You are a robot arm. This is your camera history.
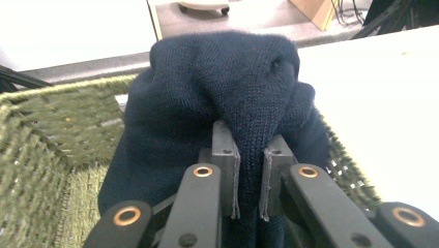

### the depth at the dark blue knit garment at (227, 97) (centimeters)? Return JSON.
{"result_cm": 9.4}

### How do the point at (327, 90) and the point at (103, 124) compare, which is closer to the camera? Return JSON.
{"result": "point at (103, 124)"}

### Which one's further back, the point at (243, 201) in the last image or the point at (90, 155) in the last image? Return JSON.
{"result": "point at (90, 155) in the last image"}

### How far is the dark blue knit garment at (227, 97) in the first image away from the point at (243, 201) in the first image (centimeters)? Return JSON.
{"result_cm": 4.3}

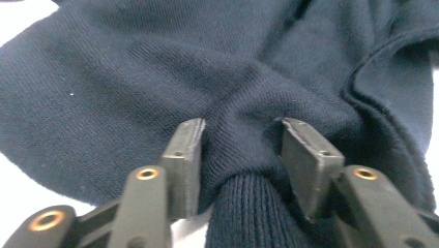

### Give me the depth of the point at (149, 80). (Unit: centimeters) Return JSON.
{"result_cm": 12.1}

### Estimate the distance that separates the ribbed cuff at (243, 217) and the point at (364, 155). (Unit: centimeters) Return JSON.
{"result_cm": 8.4}

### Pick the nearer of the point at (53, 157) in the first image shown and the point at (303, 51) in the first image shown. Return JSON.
{"result": "point at (53, 157) in the first image shown"}

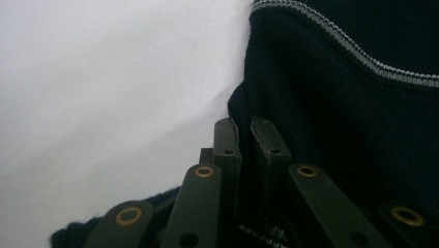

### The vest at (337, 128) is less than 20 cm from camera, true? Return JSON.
{"result": true}

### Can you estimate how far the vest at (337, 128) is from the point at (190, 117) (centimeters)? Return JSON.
{"result_cm": 7.1}

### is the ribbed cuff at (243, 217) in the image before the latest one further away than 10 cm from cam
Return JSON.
{"result": false}

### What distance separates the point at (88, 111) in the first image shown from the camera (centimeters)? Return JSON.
{"result_cm": 21.4}

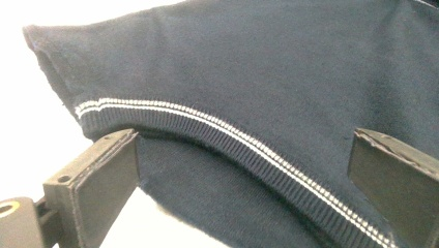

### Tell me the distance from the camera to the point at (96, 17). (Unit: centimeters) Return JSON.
{"result_cm": 22.7}

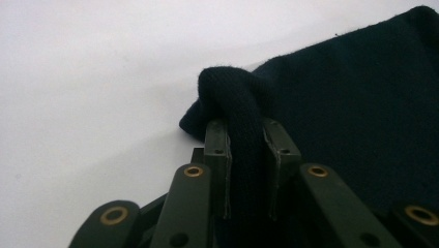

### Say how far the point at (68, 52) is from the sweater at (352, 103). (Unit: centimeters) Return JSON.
{"result_cm": 16.7}

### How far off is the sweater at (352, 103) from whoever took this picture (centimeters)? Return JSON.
{"result_cm": 12.9}

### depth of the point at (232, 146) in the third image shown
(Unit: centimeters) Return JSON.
{"result_cm": 8.3}

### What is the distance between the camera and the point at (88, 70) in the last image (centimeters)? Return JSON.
{"result_cm": 12.4}

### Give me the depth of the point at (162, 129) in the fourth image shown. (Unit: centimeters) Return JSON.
{"result_cm": 14.4}

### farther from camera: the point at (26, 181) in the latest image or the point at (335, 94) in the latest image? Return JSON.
{"result": "point at (335, 94) in the latest image"}

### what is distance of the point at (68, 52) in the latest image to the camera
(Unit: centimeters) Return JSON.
{"result_cm": 12.8}

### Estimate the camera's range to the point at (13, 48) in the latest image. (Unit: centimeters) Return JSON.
{"result_cm": 12.1}

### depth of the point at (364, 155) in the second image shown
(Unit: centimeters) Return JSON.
{"result_cm": 12.2}

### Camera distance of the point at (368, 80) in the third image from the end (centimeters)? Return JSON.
{"result_cm": 11.6}

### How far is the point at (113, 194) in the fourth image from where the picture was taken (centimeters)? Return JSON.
{"result_cm": 7.7}

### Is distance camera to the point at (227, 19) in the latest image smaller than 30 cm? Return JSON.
{"result": true}

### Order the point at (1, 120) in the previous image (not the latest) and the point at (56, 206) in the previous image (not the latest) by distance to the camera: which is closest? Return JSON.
{"result": "point at (56, 206) in the previous image (not the latest)"}

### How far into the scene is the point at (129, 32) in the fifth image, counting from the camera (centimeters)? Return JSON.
{"result_cm": 14.7}

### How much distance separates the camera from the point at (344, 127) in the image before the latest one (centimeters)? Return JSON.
{"result_cm": 17.4}

